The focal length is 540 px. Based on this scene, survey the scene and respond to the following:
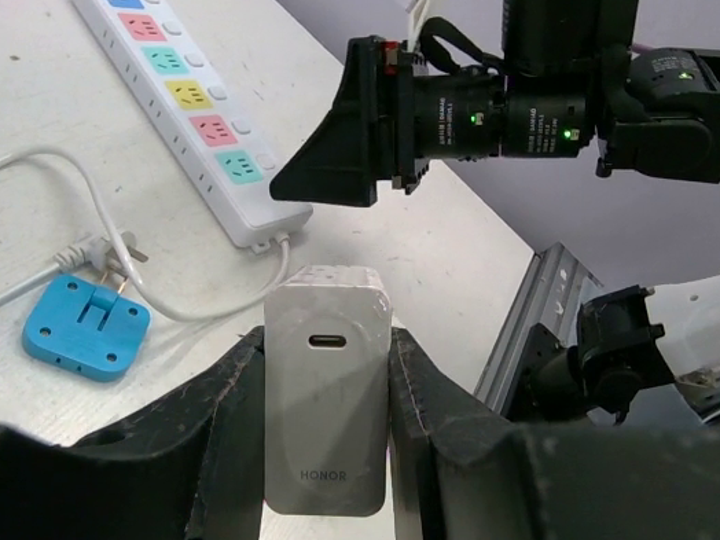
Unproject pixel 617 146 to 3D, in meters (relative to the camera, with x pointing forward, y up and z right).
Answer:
(0.323, 0.074, 0.153)

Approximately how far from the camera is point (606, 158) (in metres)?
0.330

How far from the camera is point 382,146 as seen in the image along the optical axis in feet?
1.153

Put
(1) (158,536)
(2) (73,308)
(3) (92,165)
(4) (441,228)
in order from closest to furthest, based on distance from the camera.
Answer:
(1) (158,536)
(2) (73,308)
(3) (92,165)
(4) (441,228)

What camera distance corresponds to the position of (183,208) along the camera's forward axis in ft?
1.448

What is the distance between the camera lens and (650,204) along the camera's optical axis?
0.705 meters

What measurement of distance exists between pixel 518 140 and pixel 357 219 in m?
0.242

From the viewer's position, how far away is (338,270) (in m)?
0.158

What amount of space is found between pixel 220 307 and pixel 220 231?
2.90 inches

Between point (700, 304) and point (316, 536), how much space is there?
1.141ft

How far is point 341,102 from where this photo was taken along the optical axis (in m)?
0.334

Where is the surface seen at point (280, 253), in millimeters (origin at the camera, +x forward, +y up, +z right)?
(476, 14, -70)

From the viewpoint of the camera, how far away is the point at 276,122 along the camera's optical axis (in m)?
0.576

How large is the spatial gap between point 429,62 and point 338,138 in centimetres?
8.4

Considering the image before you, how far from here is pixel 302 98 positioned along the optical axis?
2.072ft

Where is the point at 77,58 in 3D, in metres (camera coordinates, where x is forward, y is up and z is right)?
(0.465, 0.185, -0.246)

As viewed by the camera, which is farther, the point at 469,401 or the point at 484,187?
the point at 484,187

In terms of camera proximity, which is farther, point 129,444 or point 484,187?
point 484,187

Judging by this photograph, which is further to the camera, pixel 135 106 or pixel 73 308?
pixel 135 106

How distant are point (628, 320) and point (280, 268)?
303mm

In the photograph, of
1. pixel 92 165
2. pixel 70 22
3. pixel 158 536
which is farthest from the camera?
pixel 70 22

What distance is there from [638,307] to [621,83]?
0.225 m

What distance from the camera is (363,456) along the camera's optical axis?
0.124 metres
